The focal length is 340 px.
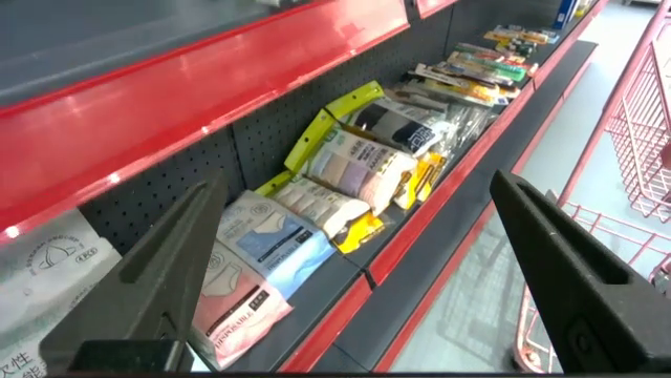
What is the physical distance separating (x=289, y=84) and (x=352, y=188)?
43.3cm

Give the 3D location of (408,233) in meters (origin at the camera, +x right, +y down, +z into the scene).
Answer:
(0.135, 0.067, 0.633)

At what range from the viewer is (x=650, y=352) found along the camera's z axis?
0.213 feet

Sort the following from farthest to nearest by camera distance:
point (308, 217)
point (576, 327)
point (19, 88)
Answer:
point (308, 217)
point (19, 88)
point (576, 327)

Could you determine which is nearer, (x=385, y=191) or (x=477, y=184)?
(x=385, y=191)

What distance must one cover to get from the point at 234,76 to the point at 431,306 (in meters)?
0.998

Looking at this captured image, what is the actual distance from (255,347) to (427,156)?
440 millimetres

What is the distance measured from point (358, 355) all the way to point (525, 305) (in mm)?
479

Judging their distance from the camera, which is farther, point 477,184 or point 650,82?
point 477,184

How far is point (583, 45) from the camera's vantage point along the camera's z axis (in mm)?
1976

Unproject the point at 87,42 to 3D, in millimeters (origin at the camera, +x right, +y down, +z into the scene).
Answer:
(-114, -72, 159)

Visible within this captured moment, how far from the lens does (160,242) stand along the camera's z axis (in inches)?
3.68

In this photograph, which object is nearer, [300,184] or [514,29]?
[300,184]

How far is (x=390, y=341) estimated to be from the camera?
2.820 feet

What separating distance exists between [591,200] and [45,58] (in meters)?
1.719

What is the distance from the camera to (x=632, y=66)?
67.8cm

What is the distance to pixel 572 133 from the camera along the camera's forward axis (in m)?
1.660

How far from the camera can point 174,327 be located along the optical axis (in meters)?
0.088

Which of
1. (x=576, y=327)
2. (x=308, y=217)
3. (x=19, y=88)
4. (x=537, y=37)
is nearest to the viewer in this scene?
(x=576, y=327)

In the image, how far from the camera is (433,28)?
3.291ft

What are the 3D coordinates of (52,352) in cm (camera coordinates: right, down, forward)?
(-5.2, 2.8, 6.3)

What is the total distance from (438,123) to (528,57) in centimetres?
67.9

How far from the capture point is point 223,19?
17.8 cm
